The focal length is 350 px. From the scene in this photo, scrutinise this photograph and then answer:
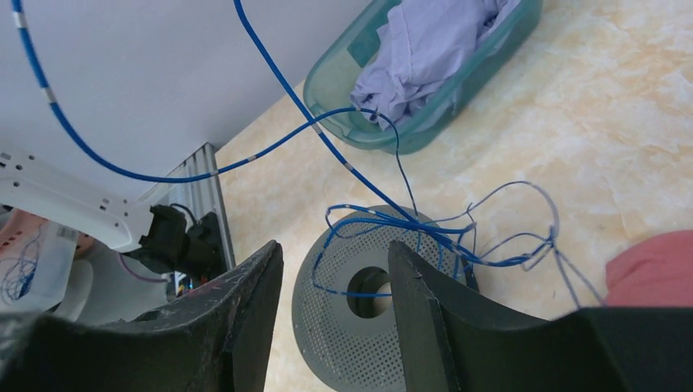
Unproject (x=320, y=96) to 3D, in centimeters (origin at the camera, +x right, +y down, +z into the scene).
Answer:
(-4.2, -16.4, 56.9)

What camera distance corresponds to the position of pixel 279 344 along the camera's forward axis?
0.476 meters

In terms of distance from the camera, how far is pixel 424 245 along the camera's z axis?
1.182 feet

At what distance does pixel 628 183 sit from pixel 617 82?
133mm

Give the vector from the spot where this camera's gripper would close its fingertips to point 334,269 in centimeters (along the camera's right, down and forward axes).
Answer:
(-1.0, 6.1, 25.7)

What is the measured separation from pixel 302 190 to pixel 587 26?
0.460m

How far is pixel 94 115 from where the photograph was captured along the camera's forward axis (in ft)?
2.224

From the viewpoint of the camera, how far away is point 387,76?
52.6 centimetres

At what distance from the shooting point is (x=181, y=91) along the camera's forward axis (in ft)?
2.318

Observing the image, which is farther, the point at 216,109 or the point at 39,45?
the point at 216,109

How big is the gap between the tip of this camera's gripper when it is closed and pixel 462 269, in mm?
221

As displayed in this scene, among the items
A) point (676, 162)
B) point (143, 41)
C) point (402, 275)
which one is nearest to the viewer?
point (402, 275)

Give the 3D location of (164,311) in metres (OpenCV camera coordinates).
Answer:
(-0.040, 0.025, 0.077)

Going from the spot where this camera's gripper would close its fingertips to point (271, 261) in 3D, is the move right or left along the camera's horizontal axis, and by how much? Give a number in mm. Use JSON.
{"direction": "left", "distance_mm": 22}

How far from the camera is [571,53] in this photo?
1.478 ft

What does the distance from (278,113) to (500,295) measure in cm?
53.7

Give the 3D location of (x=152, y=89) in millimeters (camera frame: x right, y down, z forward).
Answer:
(-379, -213, 684)

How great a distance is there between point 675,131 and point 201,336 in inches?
18.51

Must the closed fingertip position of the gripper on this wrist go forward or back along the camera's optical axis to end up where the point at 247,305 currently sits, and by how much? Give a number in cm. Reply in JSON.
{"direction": "back", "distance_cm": 5.7}

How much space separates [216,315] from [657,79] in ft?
1.662

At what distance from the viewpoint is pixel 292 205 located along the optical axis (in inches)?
22.90

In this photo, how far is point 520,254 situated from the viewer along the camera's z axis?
1.232 feet

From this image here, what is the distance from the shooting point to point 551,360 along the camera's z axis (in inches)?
1.65

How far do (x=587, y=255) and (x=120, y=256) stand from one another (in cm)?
83.5

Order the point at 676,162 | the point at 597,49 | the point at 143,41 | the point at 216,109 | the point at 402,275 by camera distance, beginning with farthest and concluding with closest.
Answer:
1. the point at 216,109
2. the point at 143,41
3. the point at 597,49
4. the point at 676,162
5. the point at 402,275

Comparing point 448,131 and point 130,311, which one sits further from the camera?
point 130,311

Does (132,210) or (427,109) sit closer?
(427,109)
